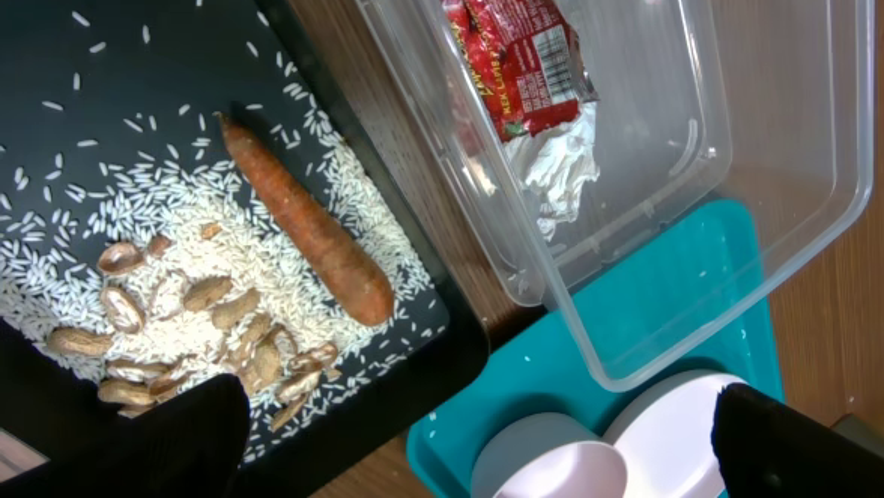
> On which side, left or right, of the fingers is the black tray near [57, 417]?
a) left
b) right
a) left
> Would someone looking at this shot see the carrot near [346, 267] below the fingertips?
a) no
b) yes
a) no
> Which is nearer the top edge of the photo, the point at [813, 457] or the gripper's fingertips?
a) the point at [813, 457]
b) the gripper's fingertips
b) the gripper's fingertips
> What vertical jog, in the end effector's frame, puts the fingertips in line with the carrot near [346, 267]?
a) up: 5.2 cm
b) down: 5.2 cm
b) down: 5.2 cm
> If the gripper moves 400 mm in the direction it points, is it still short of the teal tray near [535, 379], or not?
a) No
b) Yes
a) No
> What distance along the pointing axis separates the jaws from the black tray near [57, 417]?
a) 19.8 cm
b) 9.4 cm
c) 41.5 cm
b) 9.4 cm
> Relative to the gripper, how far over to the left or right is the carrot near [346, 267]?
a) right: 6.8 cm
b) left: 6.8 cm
b) left: 6.8 cm
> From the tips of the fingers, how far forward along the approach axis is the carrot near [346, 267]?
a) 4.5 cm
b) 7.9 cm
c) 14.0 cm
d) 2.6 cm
c) 14.0 cm
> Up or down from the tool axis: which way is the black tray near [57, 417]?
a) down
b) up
a) down
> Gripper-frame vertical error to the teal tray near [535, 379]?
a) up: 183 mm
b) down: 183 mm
b) down: 183 mm
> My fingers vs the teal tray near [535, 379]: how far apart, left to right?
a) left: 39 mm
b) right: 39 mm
b) right: 39 mm
